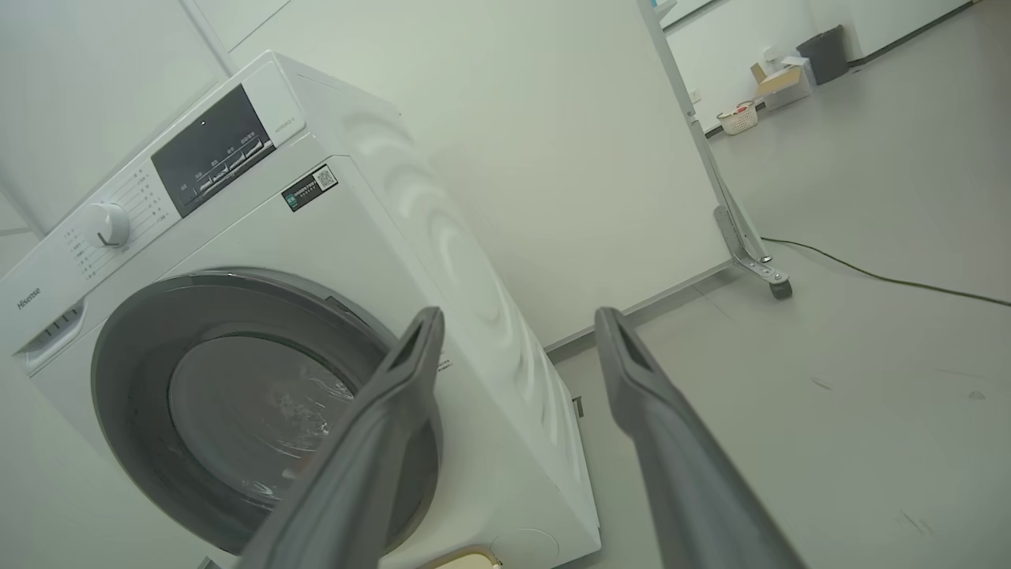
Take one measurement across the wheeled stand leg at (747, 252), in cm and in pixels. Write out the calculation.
Physical size ≈ 26.1 cm
Opposite edges: (714, 210), (783, 298)
Apparent size = √((783 - 714)² + (298 - 210)²) = 112 px
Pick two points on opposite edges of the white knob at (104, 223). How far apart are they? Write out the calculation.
Physical size ≈ 4.4 cm
Opposite edges: (104, 204), (104, 246)
Apparent size = 246 - 204 = 42 px
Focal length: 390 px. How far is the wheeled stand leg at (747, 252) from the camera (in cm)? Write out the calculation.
Distance from the camera = focal length × physical size / apparent size = 390 × 26.1 / 112 = 90.9 cm
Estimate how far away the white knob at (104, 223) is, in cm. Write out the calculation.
Distance from the camera = focal length × physical size / apparent size = 390 × 4.4 / 42 = 40.9 cm
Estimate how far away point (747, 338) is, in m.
0.799
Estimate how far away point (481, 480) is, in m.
0.528
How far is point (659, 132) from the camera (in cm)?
88.7
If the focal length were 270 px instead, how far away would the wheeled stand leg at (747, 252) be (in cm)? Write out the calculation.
Distance from the camera = focal length × physical size / apparent size = 270 × 26.1 / 112 = 62.9 cm
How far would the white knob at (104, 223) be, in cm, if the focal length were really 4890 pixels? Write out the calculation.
Distance from the camera = focal length × physical size / apparent size = 4890 × 4.4 / 42 = 512.3 cm
